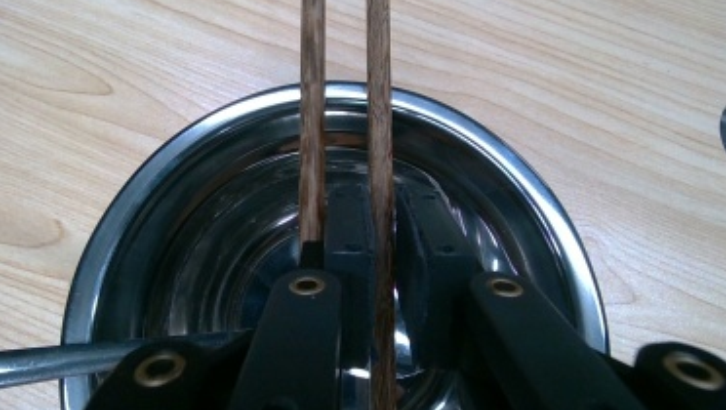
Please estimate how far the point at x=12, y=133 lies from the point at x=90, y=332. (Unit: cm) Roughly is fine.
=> 12 cm
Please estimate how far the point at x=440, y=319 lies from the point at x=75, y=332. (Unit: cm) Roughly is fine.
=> 9 cm
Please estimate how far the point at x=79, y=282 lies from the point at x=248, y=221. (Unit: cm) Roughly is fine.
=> 5 cm
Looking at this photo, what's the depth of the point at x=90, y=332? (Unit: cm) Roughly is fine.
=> 10 cm
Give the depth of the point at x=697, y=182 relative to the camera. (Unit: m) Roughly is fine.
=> 0.18 m
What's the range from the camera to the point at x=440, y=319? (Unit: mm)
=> 78 mm
